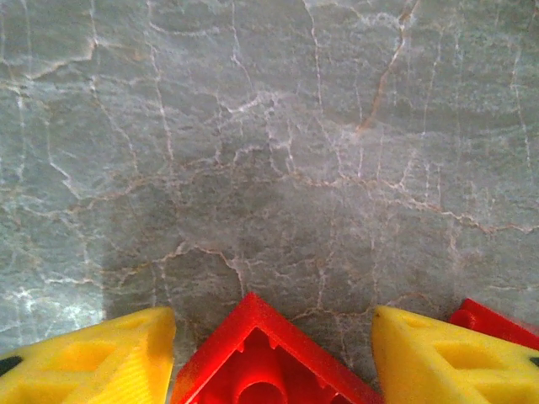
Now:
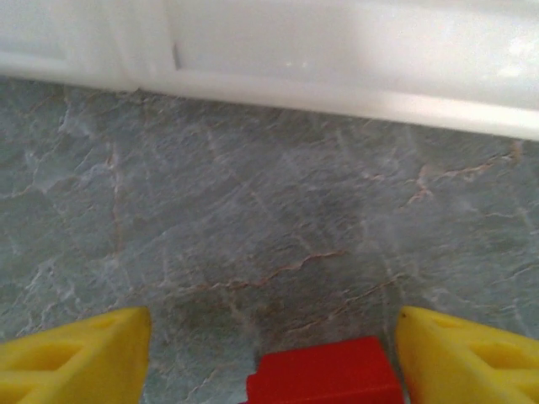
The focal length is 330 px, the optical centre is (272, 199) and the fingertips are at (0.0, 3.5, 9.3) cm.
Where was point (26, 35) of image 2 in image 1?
out of view
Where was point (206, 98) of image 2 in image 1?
out of view
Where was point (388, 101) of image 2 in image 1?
out of view
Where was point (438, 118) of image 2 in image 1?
out of view
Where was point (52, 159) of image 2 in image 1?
out of view
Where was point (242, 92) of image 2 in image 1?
out of view
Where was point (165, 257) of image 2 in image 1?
[411, 160]
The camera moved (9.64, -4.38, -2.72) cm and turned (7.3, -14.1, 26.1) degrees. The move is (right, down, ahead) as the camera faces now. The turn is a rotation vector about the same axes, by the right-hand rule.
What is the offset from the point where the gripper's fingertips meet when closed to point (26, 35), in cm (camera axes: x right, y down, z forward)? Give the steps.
In image 1: out of view, so can't triangulate
Depth by eye ≈ 8.4 cm
Right of the camera = (x - centre x) × depth / focal length = (26 - 272) × 8.4 / 330 = -6.3 cm
Down from the camera = (y - centre y) × depth / focal length = (35 - 199) × 8.4 / 330 = -4.2 cm
Offset = (right, down, depth) - fingertips = (-6.3, -4.2, 8.4) - (0.0, 3.5, 9.3) = (-6.3, -7.7, -0.9) cm
Would closing now pinch that exact spot? no
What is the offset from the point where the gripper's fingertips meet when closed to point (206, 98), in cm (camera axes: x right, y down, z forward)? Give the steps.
In image 1: out of view, so can't triangulate
Depth by eye ≈ 8.9 cm
Right of the camera = (x - centre x) × depth / focal length = (206 - 272) × 8.9 / 330 = -1.8 cm
Down from the camera = (y - centre y) × depth / focal length = (98 - 199) × 8.9 / 330 = -2.7 cm
Offset = (right, down, depth) - fingertips = (-1.8, -2.7, 8.9) - (0.0, 3.5, 9.3) = (-1.8, -6.2, -0.4) cm
Would closing now pinch that exact spot? no
